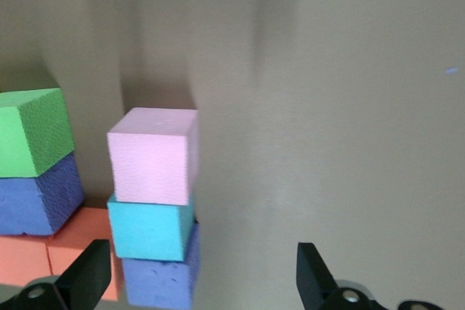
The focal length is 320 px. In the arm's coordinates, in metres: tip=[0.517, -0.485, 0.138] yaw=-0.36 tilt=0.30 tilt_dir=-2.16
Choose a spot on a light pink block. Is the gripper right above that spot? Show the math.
Light pink block: pixel (153, 142)
Where the gripper would land: (223, 147)
Gap right in the picture ~ -0.044 m
Gap up in the picture ~ 0.032 m
Picture right, in the arm's axes = (cos(yaw), sin(yaw)) = (cos(-0.36), sin(-0.36)) = (0.936, -0.352)
Picture up, in the arm's axes = (-sin(yaw), cos(yaw)) = (0.352, 0.936)
Move = gap right * picture right + gap up * picture up = -0.044 * (0.936, -0.352) + 0.032 * (0.352, 0.936) = (-0.030, 0.045) m
New position = tip + move = (0.517, -0.485) + (-0.030, 0.045) = (0.487, -0.440) m
Distance to move = sqrt((-0.030)**2 + 0.045**2) = 0.054 m
Lined up (within 0.02 m)? 0.054 >= 0.02, so no
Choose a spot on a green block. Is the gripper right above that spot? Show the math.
Green block: pixel (15, 134)
Where the gripper would land: (223, 147)
Gap right in the picture ~ -0.157 m
Gap up in the picture ~ 0.035 m
Picture right, in the arm's axes = (cos(yaw), sin(yaw)) = (cos(-0.36), sin(-0.36)) = (0.936, -0.352)
Picture up, in the arm's axes = (-sin(yaw), cos(yaw)) = (0.352, 0.936)
Move = gap right * picture right + gap up * picture up = -0.157 * (0.936, -0.352) + 0.035 * (0.352, 0.936) = (-0.135, 0.088) m
New position = tip + move = (0.517, -0.485) + (-0.135, 0.088) = (0.382, -0.397) m
Distance to move = sqrt((-0.135)**2 + 0.088**2) = 0.161 m
Lined up (within 0.02 m)? 0.161 >= 0.02, so no
